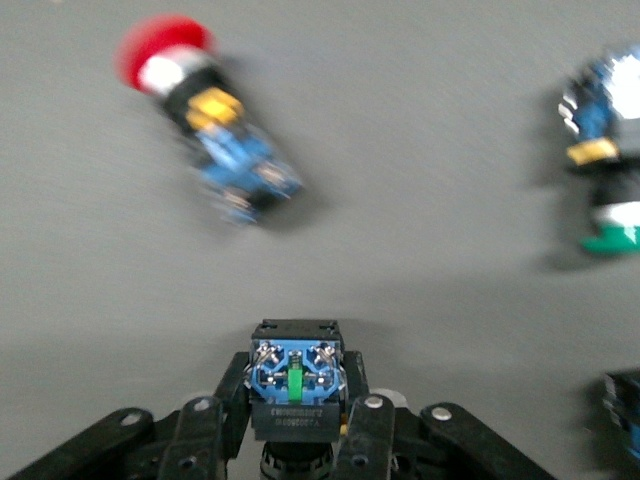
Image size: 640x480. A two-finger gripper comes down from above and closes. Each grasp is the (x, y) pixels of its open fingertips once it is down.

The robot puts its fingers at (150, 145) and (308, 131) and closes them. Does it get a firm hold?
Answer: Yes

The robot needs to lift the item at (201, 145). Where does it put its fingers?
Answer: [[178, 165], [271, 99]]

